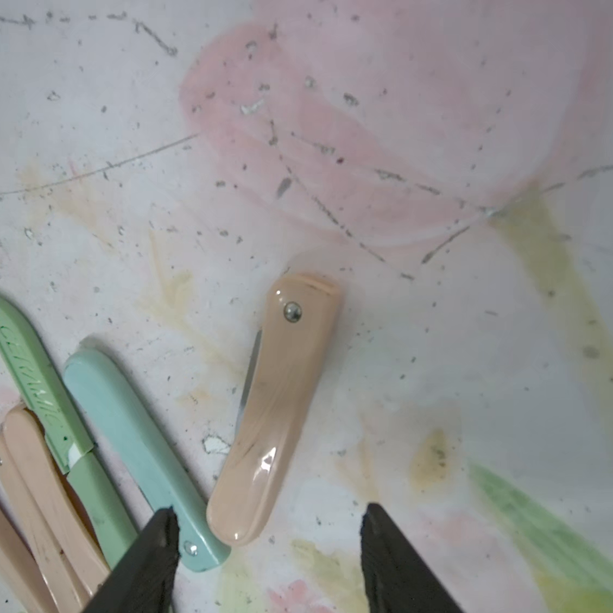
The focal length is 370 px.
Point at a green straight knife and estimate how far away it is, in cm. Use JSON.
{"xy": [18, 342], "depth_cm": 16.1}
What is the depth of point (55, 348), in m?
0.16
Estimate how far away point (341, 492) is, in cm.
12.8
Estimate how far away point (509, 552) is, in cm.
11.2
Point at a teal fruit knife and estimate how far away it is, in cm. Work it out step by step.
Pixel: (98, 385)
Endpoints: (76, 353), (217, 566)
Span in the image = sqrt((217 - 76)^2 + (566 - 353)^2) = 255 px
Physical span: about 9.6 cm
Depth = focal length * physical span / span in the image = 370 * 9.6 / 255 = 13.9 cm
